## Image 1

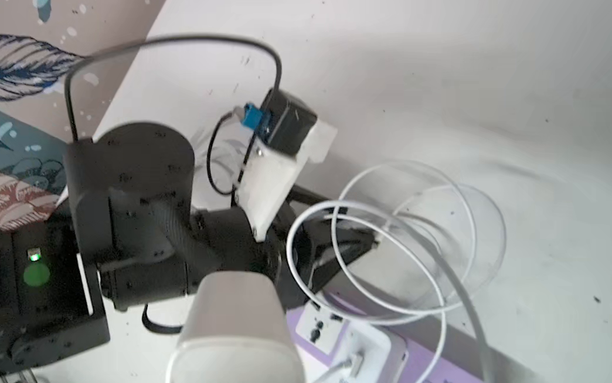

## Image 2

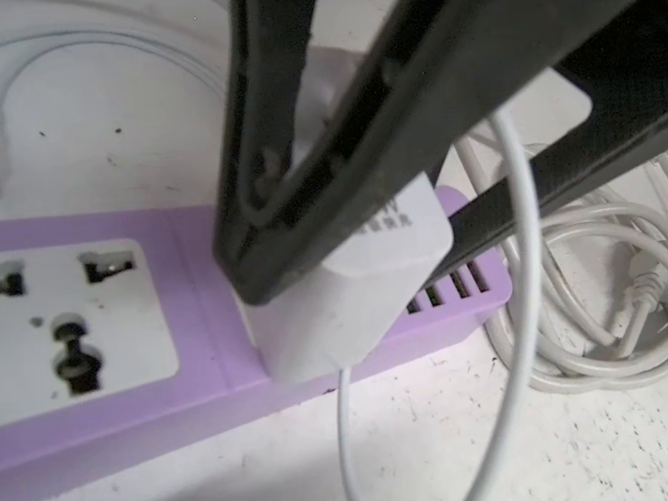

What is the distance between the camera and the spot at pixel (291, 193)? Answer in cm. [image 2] 7.3 cm
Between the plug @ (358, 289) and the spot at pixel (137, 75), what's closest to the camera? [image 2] the plug @ (358, 289)
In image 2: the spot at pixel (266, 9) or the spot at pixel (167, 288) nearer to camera the spot at pixel (266, 9)
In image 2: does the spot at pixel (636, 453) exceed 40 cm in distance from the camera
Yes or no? no
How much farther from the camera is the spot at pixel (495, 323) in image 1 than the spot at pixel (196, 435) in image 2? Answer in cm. 18.2 cm
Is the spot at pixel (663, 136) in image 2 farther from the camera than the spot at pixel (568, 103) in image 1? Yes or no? no
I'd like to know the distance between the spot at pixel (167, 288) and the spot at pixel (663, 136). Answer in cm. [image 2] 11.1 cm
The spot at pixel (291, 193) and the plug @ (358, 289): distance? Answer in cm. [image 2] 2.0 cm
